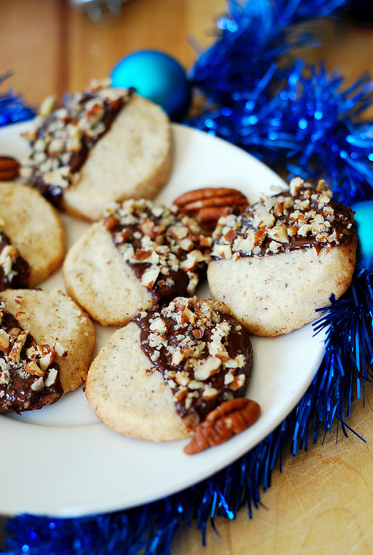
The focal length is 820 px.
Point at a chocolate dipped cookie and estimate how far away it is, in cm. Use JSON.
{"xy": [170, 369], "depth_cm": 29.0}
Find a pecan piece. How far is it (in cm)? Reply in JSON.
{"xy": [224, 424], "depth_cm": 27.8}
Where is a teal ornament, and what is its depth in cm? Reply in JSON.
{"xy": [155, 80], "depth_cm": 38.6}
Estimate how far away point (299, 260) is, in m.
0.301
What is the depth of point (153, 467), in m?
0.279
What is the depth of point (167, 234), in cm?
33.4
